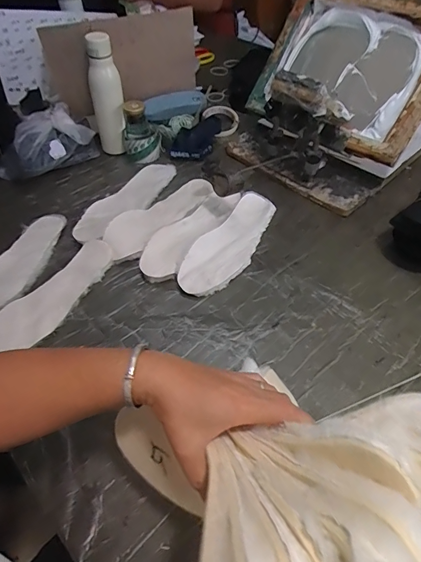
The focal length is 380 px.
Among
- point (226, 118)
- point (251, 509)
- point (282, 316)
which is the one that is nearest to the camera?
point (251, 509)

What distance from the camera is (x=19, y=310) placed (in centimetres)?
60.1

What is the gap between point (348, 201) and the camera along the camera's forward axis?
0.754 metres

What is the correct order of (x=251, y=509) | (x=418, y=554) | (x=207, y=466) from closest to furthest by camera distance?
(x=418, y=554)
(x=251, y=509)
(x=207, y=466)

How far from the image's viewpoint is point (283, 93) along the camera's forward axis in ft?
2.395

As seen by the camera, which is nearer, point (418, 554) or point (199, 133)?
point (418, 554)

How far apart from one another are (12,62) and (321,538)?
3.633 feet

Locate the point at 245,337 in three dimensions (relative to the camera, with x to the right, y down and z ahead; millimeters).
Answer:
(53, 84, 574)

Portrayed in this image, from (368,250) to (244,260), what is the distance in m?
0.222

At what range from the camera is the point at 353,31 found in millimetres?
758

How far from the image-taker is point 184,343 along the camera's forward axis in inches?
22.57

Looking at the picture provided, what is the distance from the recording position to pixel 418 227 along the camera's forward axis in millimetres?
625

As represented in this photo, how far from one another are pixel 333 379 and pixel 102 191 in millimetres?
575

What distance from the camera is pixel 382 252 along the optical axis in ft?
2.202

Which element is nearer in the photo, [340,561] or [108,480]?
[340,561]

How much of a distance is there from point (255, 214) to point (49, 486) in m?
0.529

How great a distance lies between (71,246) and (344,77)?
635 mm

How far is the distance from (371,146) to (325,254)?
0.235 meters

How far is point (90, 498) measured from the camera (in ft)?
1.434

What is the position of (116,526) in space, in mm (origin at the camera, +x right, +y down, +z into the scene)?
(-102, 267, 417)

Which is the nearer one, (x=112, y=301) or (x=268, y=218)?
(x=112, y=301)

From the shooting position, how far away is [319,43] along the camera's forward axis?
2.654 feet

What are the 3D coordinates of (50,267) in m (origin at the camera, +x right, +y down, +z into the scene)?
(-0.279, -0.024, 0.669)
